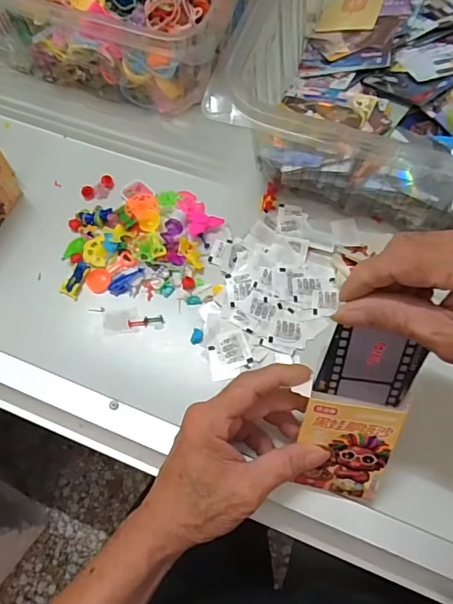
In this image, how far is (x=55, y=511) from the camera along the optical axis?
1.000m

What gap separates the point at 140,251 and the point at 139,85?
18.4 cm

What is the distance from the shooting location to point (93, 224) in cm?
45.7

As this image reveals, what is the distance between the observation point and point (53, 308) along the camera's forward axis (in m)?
0.434

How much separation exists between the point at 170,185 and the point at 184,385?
20.5 centimetres

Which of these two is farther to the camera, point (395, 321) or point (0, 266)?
point (0, 266)

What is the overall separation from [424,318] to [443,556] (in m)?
0.251

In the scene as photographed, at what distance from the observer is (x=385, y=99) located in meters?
0.449

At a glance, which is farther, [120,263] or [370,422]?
[120,263]

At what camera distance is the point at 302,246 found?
442mm

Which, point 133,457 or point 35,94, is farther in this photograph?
point 35,94

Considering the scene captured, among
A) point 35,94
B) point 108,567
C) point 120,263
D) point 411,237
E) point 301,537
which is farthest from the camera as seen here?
point 35,94

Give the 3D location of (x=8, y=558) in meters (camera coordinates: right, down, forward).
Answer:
(-0.425, 0.499, 0.910)

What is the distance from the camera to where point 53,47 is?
484 mm

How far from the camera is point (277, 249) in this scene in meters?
0.443

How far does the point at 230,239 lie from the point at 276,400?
0.174 m

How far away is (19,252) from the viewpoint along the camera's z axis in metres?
0.459

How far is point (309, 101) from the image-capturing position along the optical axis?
45.2cm

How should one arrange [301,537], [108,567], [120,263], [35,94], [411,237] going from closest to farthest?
[411,237]
[108,567]
[301,537]
[120,263]
[35,94]

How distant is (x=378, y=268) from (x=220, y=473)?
169mm

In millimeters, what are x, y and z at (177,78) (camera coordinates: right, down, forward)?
(-49, -227, 475)

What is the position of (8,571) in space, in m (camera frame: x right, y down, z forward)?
(-0.433, 0.536, 0.928)

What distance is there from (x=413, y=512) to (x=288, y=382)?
163mm
